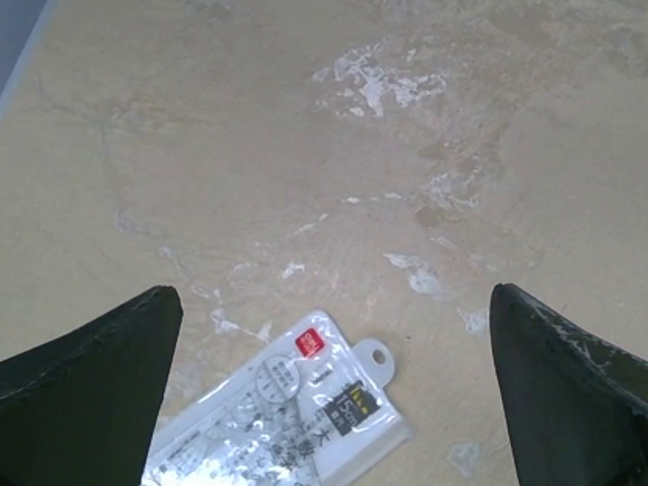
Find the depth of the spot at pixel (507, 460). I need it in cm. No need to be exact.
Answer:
31 cm
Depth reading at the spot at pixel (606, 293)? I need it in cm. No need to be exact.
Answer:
31 cm
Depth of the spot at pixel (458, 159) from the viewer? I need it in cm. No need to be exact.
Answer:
33 cm
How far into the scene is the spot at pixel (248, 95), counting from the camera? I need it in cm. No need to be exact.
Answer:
36 cm
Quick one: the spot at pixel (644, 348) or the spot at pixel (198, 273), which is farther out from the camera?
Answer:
the spot at pixel (198, 273)
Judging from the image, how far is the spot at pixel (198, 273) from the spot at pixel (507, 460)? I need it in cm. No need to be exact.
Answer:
19 cm
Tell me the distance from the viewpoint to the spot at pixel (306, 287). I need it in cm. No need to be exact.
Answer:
34 cm
